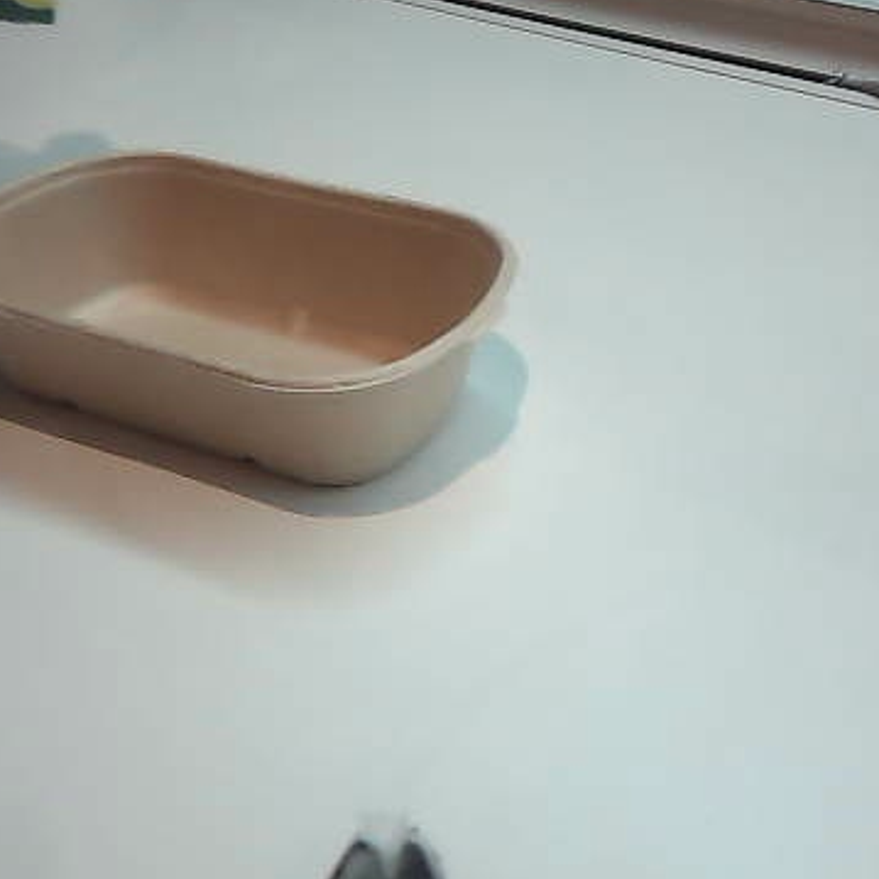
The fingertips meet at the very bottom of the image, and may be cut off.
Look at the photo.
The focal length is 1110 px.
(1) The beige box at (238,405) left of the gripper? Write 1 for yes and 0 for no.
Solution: 1
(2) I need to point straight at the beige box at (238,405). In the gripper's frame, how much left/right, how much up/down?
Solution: Left: 62 millimetres and down: 72 millimetres.
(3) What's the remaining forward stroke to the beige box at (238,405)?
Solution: 200 millimetres.
